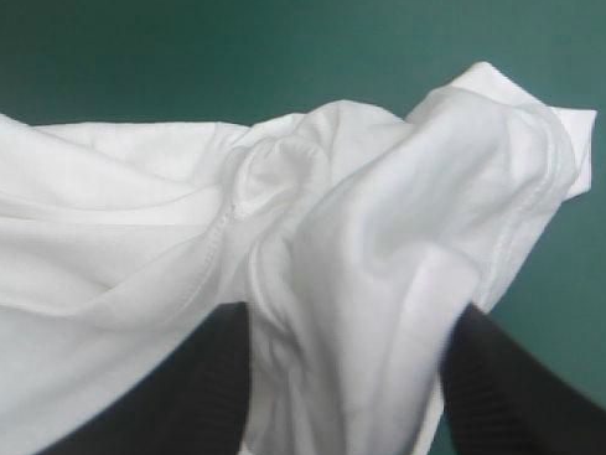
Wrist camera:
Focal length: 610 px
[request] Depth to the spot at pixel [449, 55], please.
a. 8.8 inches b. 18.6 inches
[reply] a
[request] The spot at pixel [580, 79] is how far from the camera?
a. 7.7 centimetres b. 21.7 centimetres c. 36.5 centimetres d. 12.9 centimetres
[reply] b
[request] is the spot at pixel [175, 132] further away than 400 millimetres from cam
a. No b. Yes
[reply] a
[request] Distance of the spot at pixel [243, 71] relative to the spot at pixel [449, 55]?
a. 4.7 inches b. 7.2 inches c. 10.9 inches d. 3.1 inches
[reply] d
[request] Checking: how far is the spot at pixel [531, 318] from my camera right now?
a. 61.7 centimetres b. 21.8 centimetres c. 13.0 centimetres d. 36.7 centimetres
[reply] b
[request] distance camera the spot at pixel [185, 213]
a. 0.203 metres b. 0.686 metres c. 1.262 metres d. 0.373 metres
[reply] a
